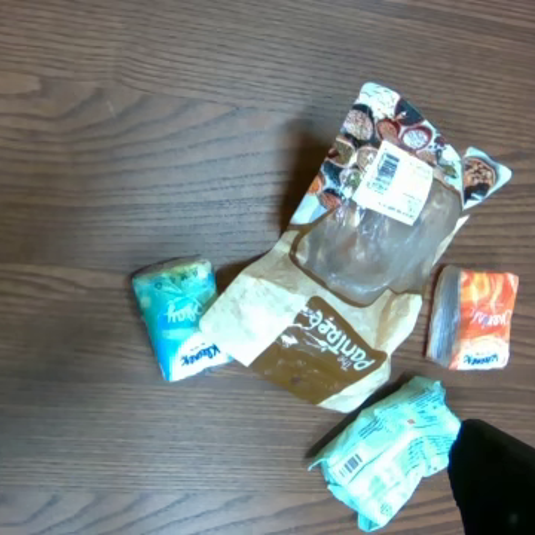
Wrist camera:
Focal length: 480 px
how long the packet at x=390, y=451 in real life Probably 10.9 cm.
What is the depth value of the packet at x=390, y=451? About 35.9 cm from the camera.
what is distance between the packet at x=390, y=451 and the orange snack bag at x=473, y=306 Around 12.3 cm, point to point.
